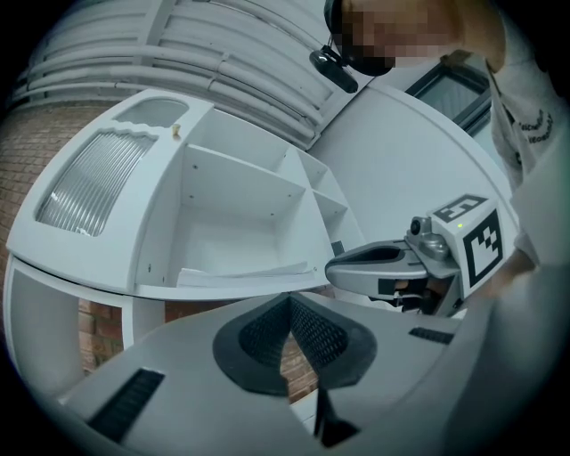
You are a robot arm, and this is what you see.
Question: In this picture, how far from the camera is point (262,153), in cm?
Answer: I'd say 62.4 centimetres.

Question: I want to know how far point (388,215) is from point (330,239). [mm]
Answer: That's roughly 460 millimetres.

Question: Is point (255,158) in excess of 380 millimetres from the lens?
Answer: yes

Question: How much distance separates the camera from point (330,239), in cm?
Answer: Around 67.3 centimetres.

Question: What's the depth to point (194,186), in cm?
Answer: Roughly 35.7 centimetres.

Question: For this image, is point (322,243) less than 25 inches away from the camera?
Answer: yes

